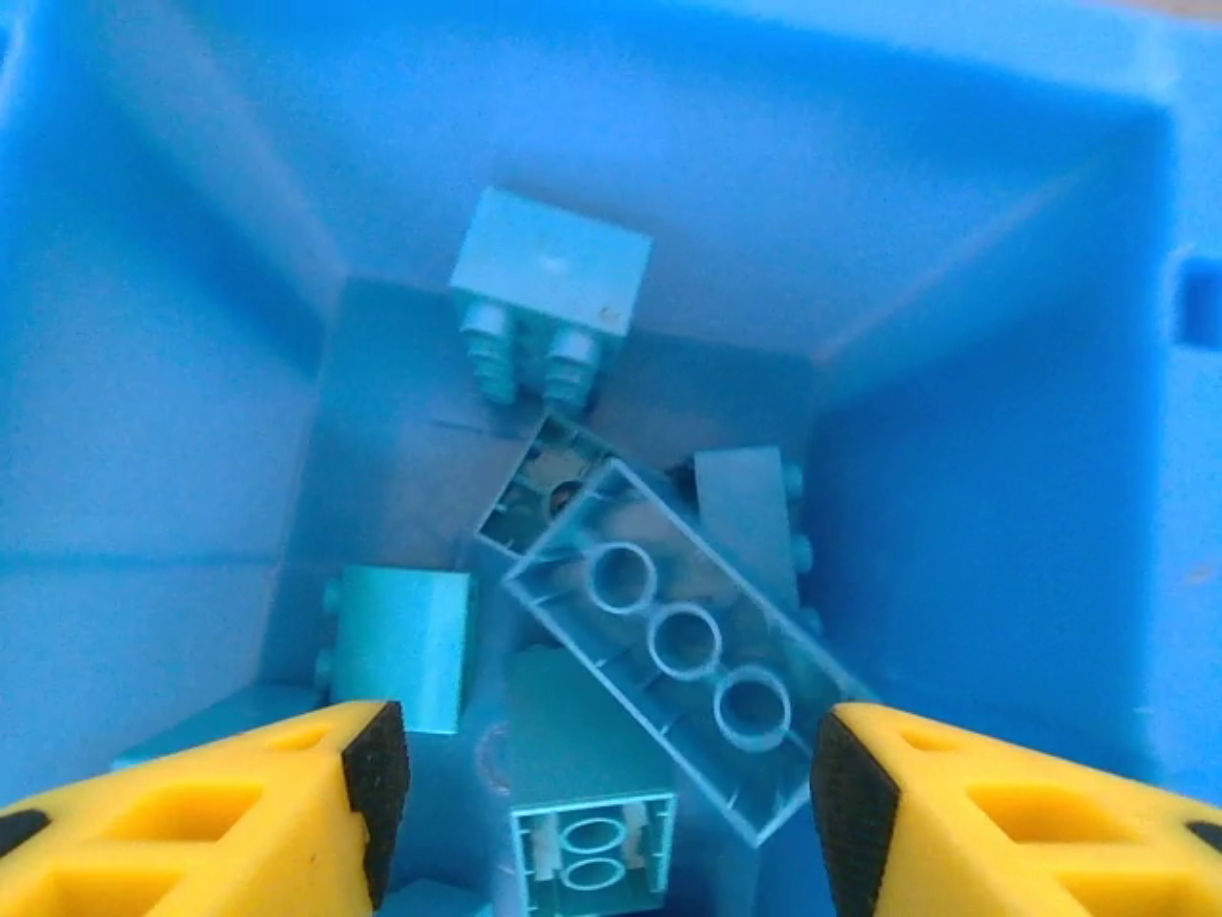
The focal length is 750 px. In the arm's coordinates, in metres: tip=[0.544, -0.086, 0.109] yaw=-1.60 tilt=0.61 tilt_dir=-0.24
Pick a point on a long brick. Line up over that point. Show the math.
Long brick: pixel (669, 640)
Where the gripper would land: (570, 672)
Gap right in the picture ≈ 0.018 m
Gap up in the picture ≈ 0.008 m
Picture right, in the arm's axes = (cos(yaw), sin(yaw)) = (cos(-1.60), sin(-1.60)) = (-0.029, -1.000)
Picture up, in the arm's axes = (-sin(yaw), cos(yaw)) = (1.000, -0.029)
Move = gap right * picture right + gap up * picture up = 0.018 * (-0.029, -1.000) + 0.008 * (1.000, -0.029) = (0.007, -0.018) m
New position = tip + move = (0.544, -0.086) + (0.007, -0.018) = (0.551, -0.104) m
Distance to move = sqrt(0.007^2 + (-0.018)^2) = 0.019 m
Lined up to begin with (within 0.02 m)? 0.019 < 0.02, so yes
